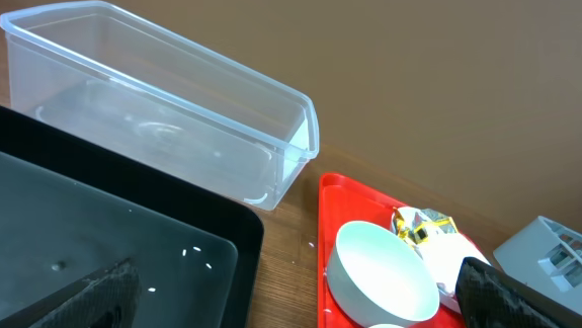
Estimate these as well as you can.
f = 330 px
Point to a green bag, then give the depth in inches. I'd need a view that shows the green bag, and this one doesn't.
How far from the camera would you say the black tray seen at 97,248 is? A rough figure will do. Tell me briefly. Looks like 10 inches.
